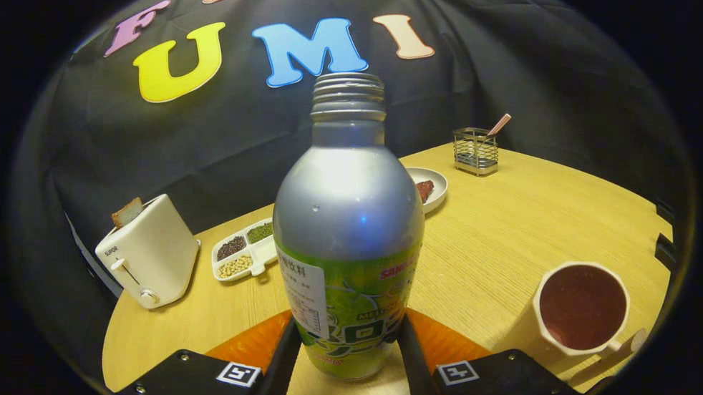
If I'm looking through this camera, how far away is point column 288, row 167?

Estimated at 0.633 m.

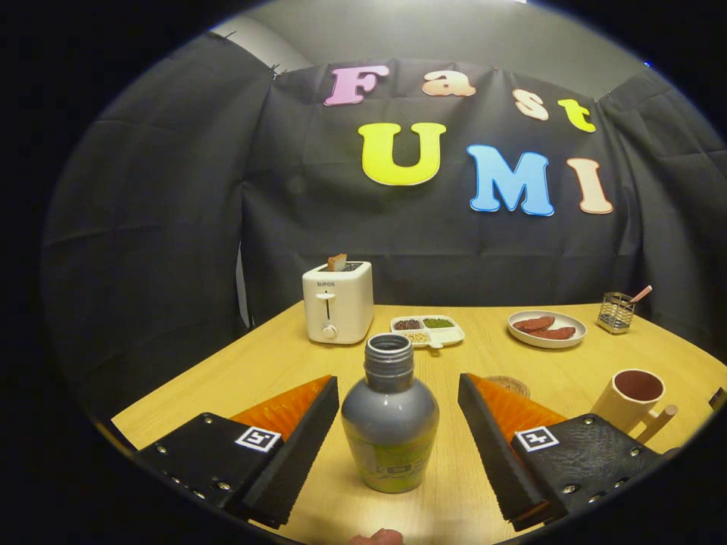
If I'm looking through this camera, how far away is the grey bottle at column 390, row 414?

Estimated at 0.105 m.

